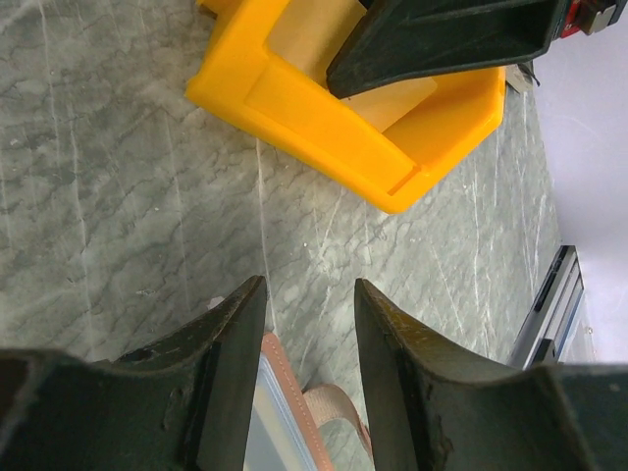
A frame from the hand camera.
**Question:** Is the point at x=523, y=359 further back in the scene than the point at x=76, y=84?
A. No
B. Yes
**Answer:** B

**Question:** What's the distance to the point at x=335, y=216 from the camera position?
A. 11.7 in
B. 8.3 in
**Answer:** B

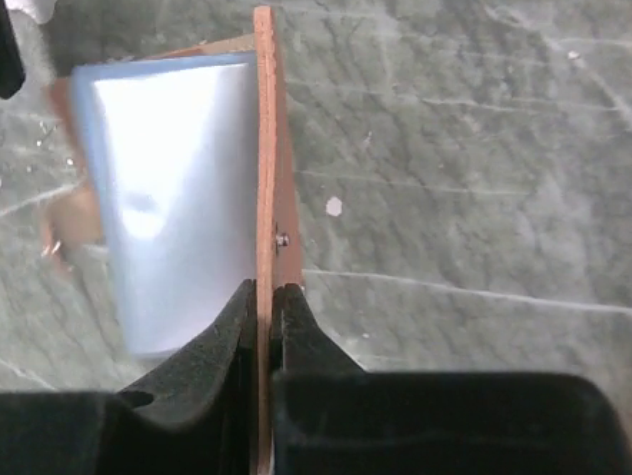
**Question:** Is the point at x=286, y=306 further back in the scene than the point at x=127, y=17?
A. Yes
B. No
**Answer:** B

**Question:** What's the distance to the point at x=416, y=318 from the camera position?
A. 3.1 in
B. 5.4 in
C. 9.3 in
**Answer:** C

